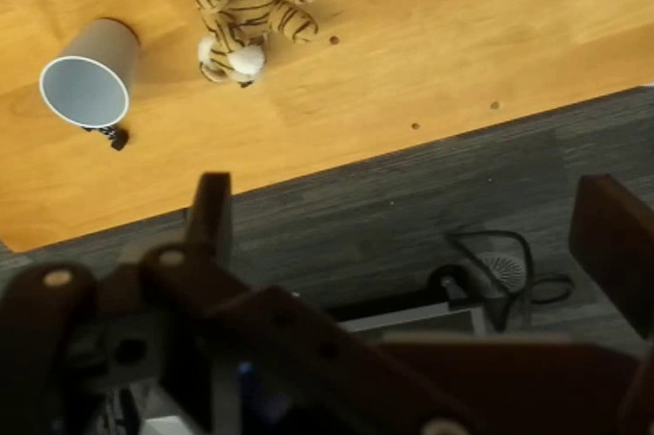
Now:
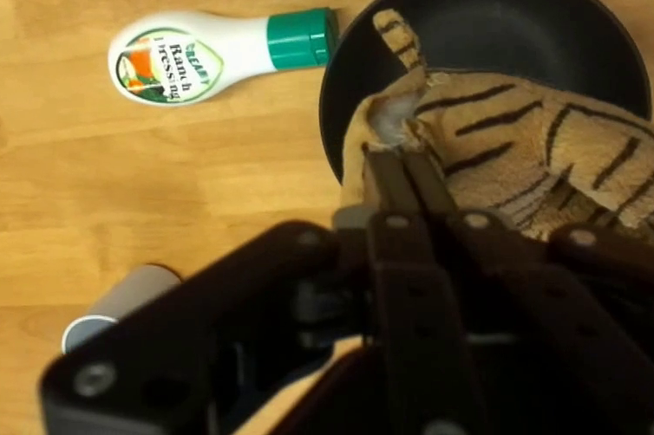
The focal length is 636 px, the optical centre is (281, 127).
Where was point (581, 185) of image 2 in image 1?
moved
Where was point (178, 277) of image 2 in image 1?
[123, 25]
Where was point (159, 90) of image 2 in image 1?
out of view
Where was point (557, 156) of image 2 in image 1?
moved
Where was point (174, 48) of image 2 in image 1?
out of view
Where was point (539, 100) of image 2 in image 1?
moved
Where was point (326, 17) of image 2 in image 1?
out of view
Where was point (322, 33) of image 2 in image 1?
out of view
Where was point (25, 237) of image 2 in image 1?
out of view
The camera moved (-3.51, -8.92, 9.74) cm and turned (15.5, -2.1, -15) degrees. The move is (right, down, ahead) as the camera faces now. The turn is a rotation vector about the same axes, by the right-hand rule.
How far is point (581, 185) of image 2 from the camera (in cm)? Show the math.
In image 1: it moved, so can't triangulate
Depth: about 17.9 cm
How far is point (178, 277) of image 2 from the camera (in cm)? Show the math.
In image 1: (123, 25)
Lens distortion: small
With the camera's turn undone = (123, 25) rotated by (-15.5, 2.1, 15) degrees = (158, 163)
Shift in y = 163 - 277 = -114 px
Pixels from centre = 163 - 127 = 36 px
Depth = (focal length * move down - pixels from centre * move ahead) / shift = (636 * (-8.92) - 36 * 9.74) / (-114) = (-5673.12 - 350.64) / (-114) = -6023.76 / (-114) = 52.8 cm
